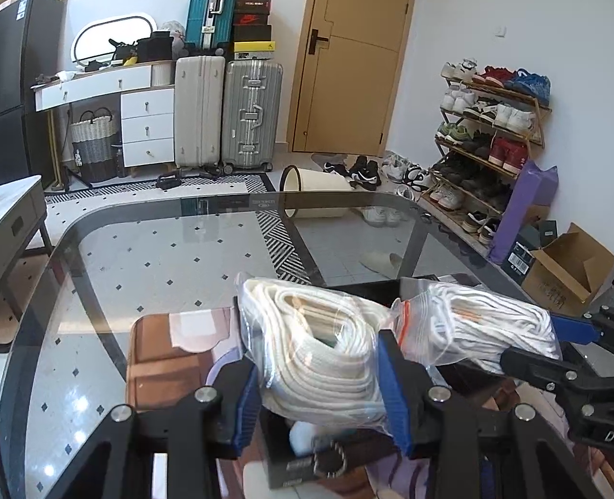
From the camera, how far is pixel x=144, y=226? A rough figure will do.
42 centimetres
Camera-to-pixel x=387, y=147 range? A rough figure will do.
259 centimetres
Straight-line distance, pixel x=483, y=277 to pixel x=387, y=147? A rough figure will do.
246 centimetres
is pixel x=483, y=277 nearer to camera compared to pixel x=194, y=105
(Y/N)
Y
